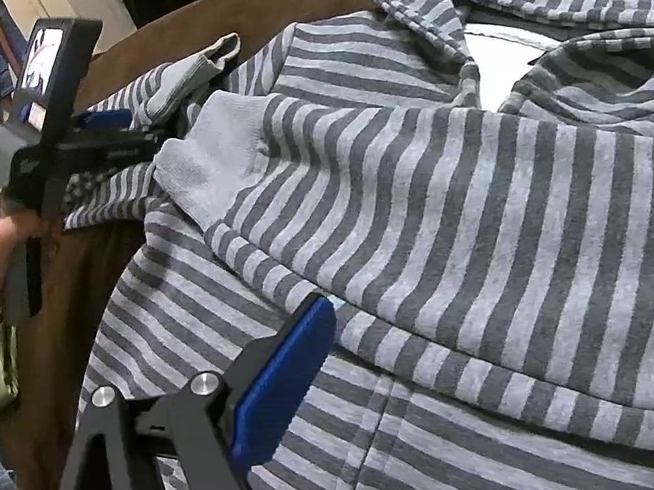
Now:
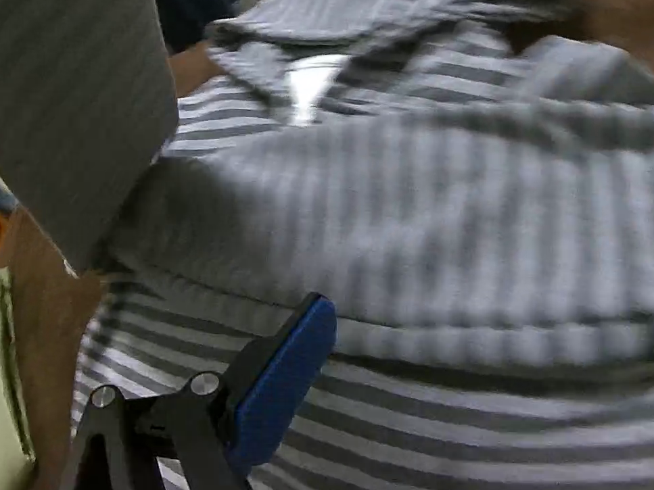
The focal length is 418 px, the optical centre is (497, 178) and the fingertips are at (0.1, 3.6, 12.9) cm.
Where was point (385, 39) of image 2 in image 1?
[614, 39]
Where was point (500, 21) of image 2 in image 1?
out of view
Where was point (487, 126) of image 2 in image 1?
out of view
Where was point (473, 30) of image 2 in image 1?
out of view
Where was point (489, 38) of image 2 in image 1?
out of view
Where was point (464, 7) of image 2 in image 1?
out of view
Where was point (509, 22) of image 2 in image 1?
out of view
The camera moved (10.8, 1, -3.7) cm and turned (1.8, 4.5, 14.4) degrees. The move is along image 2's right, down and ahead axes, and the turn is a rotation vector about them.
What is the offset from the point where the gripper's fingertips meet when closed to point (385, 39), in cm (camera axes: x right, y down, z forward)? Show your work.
Same point in image 1: (614, 39)
Lens distortion: too large to triangulate
Depth ≈ 26.5 cm
Right of the camera ≈ -7.6 cm
Down from the camera ≈ -9.4 cm
From the fingertips = (right, down, depth) − fingertips = (-7.6, -9.4, 26.5) − (0.1, 3.6, 12.9) = (-7.7, -13.0, 13.6) cm
Between the fingers? no
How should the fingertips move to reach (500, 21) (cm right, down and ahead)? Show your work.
Same point in image 1: out of view, so can't triangulate
Depth ≈ 25.9 cm
Right of the camera ≈ 0.2 cm
Down from the camera ≈ -10.2 cm
From the fingertips = (right, down, depth) − fingertips = (0.2, -10.2, 25.9) − (0.1, 3.6, 12.9) = (0.1, -13.8, 13.0) cm
Between the fingers? no
